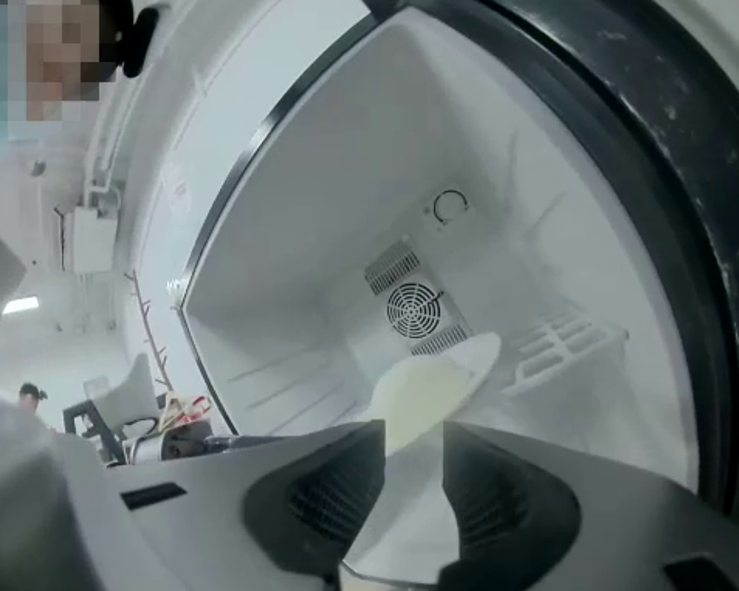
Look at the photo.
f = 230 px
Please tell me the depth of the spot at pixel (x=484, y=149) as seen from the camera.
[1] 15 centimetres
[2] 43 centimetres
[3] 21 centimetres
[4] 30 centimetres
[1] 15 centimetres

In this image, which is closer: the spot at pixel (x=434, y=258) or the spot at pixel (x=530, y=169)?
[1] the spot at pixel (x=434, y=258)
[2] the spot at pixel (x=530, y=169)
[2] the spot at pixel (x=530, y=169)

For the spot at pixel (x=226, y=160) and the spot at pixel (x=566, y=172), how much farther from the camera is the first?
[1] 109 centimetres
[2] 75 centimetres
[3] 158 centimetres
[2] 75 centimetres

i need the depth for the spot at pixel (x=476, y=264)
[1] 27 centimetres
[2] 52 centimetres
[1] 27 centimetres

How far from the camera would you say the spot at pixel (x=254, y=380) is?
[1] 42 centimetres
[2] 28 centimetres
[2] 28 centimetres

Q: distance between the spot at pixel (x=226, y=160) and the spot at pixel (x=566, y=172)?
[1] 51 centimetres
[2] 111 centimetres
[2] 111 centimetres

